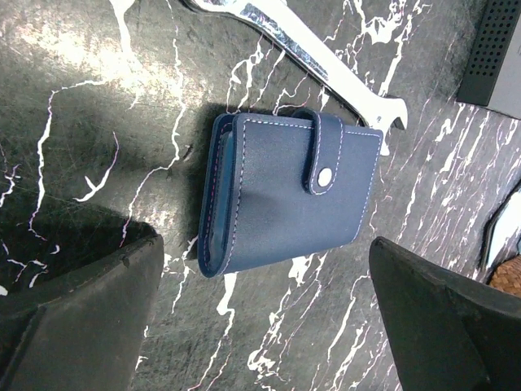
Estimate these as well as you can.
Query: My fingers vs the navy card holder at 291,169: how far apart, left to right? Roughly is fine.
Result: 13 mm to the right
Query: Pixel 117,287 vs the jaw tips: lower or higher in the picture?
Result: lower
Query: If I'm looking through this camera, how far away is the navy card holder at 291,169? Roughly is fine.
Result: around 163 mm
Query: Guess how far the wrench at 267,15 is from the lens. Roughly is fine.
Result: around 146 mm
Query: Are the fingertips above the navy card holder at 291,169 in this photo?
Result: no
